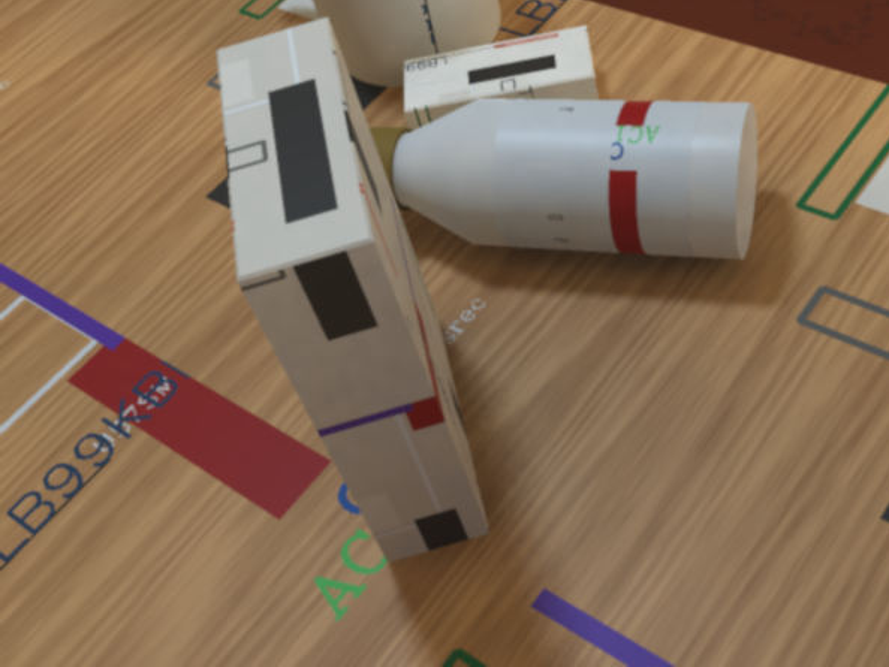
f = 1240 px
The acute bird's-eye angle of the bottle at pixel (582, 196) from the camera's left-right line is 16 degrees.
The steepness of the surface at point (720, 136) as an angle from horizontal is 13 degrees.
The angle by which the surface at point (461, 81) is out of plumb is 90 degrees.
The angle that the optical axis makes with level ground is 48 degrees.
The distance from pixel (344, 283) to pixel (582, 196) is 14 cm.
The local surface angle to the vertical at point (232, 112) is 89 degrees.
